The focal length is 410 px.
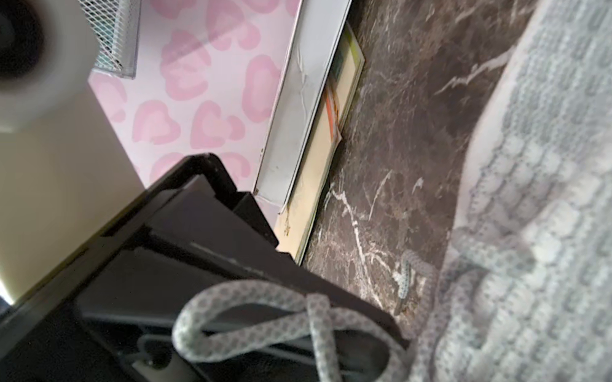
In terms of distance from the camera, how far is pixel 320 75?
43.1cm

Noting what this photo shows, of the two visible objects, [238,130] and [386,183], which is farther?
[238,130]

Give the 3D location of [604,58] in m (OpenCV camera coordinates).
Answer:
(0.059, -0.024, 0.077)

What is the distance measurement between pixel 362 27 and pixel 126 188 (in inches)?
12.37

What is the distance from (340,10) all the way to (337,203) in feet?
0.533

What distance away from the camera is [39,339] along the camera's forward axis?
0.102 metres

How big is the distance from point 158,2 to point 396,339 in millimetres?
632

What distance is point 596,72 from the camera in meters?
0.079

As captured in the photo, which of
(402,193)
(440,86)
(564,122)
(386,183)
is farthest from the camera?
(386,183)

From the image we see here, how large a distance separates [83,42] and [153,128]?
0.585 metres

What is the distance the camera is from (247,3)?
0.643 m

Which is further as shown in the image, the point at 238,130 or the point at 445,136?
the point at 238,130

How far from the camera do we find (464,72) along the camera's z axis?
0.205 metres

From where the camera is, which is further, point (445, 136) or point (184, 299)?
point (445, 136)

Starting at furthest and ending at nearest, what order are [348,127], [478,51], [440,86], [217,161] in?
[348,127], [440,86], [478,51], [217,161]

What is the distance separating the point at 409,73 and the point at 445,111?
0.064 meters

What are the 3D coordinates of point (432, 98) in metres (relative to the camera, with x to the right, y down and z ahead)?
(0.073, -0.048, 0.233)

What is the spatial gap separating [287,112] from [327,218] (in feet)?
0.407

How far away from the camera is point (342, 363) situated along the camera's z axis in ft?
0.303

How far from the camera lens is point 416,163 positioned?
0.775 ft

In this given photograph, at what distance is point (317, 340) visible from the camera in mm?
87

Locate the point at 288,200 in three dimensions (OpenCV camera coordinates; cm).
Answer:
(-1.8, 1.4, 53.8)

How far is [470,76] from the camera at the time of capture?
19.9 centimetres
